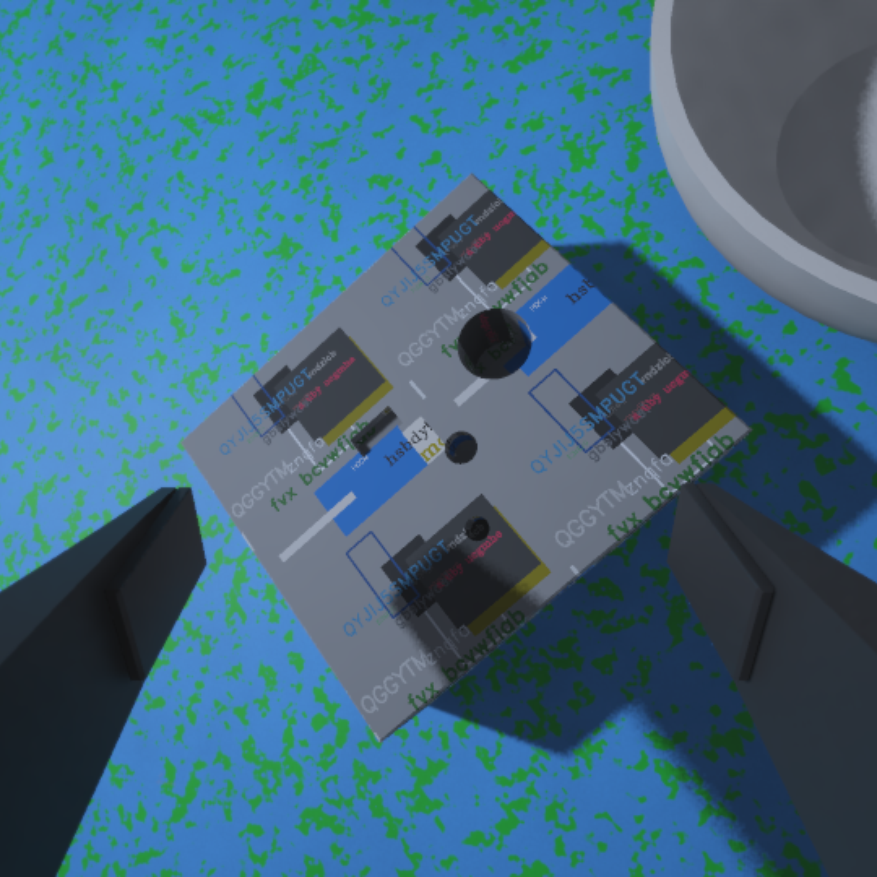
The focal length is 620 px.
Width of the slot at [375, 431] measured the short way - 0.5 cm
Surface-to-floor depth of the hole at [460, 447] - 0.9 cm
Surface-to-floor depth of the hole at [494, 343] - 2.0 cm
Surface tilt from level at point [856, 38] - 33 degrees
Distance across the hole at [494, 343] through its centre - 1.6 cm
